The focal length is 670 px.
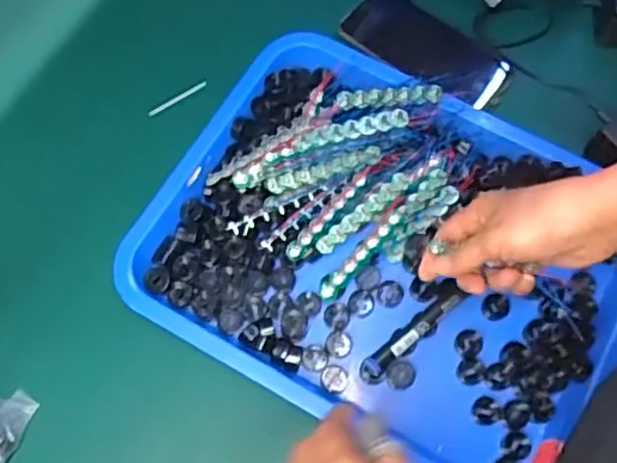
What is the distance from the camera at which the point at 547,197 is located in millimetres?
430

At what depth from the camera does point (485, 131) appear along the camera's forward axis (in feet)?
1.915

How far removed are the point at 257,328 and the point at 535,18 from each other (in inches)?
16.89

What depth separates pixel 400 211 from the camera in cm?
55.9

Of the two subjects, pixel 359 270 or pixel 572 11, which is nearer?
pixel 359 270

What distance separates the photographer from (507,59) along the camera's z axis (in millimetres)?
642

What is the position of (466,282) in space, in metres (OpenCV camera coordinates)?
(0.114, 0.037, 0.483)

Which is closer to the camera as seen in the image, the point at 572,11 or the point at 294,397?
the point at 294,397

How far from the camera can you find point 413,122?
566 mm

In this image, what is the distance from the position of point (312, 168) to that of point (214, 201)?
3.54 inches

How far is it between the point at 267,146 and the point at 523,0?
1.092 ft

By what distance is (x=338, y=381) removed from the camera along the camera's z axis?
1.726 ft

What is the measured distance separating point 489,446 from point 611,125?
0.295m

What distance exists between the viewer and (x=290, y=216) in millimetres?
547

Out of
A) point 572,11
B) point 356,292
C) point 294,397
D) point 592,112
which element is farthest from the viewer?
point 572,11

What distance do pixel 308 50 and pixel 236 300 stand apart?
239mm

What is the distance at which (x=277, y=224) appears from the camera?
560mm

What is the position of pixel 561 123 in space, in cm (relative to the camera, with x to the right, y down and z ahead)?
(23.6, -10.1, 62.2)

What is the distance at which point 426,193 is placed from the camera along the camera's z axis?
0.563 metres

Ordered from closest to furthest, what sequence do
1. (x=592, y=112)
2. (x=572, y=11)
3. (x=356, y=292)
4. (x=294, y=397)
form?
(x=294, y=397) → (x=356, y=292) → (x=592, y=112) → (x=572, y=11)

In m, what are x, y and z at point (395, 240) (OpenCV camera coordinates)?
(0.072, 0.008, 0.554)

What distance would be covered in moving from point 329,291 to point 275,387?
8.9cm

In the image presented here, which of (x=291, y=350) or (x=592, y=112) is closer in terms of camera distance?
(x=291, y=350)
